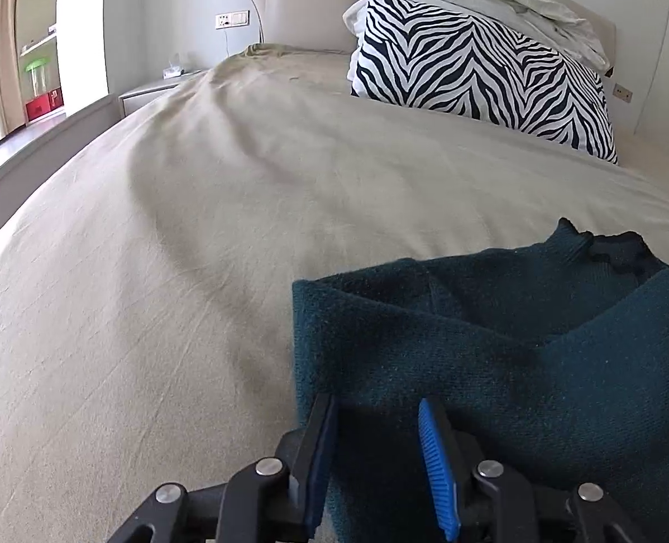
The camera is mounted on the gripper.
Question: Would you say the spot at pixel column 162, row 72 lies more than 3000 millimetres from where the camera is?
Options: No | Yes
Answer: No

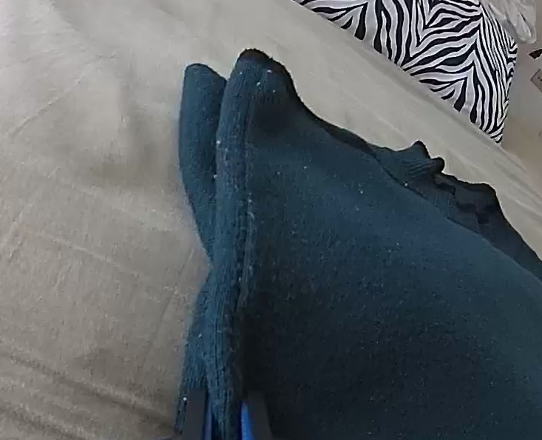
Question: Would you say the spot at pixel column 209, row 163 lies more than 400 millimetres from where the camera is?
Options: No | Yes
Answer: No

